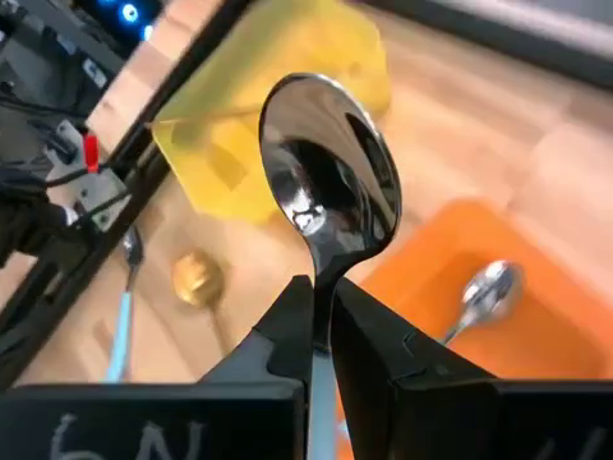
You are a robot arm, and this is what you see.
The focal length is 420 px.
From where this photo was taken, how far away is the point at (277, 211)? Maybe 365 mm.
What's the depth of the point at (31, 240) in this frame? Depth: 383 mm.
Of the two, the point at (409, 151) and the point at (604, 164), which is closest to the camera? It looks like the point at (604, 164) is nearer.
Tell me if the point at (468, 222) is beyond 400 mm from the camera. (yes/no) no
how far away is the point at (277, 211) from the point at (468, 222) I get 156 mm.
please estimate depth for the point at (402, 272) Somewhere near 303 mm.
